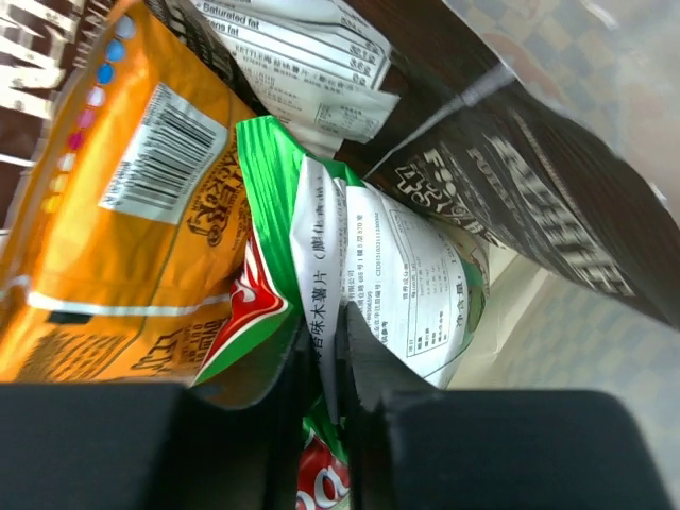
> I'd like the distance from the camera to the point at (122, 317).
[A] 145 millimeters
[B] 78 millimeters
A
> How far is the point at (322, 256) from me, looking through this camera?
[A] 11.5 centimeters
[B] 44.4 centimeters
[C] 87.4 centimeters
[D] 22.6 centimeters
A
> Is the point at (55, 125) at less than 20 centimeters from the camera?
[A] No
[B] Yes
B
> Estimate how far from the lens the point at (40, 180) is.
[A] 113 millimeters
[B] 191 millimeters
A
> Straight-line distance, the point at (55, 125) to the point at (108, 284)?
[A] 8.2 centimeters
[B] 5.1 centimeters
B
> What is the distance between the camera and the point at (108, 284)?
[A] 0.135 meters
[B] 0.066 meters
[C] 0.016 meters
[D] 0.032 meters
A
